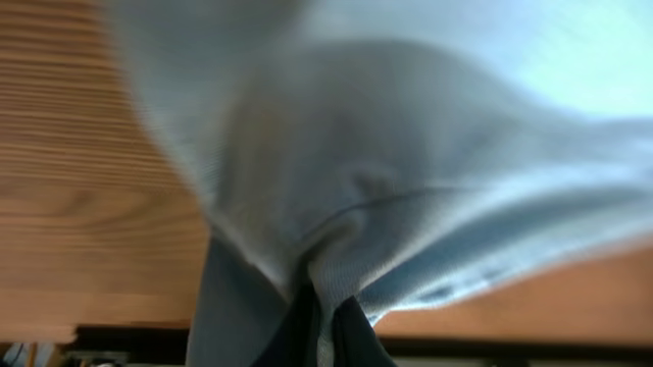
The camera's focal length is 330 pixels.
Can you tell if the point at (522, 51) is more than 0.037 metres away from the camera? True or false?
True
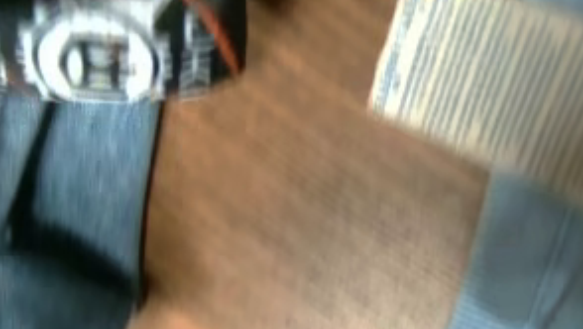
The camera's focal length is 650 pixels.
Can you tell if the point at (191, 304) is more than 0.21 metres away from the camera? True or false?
False
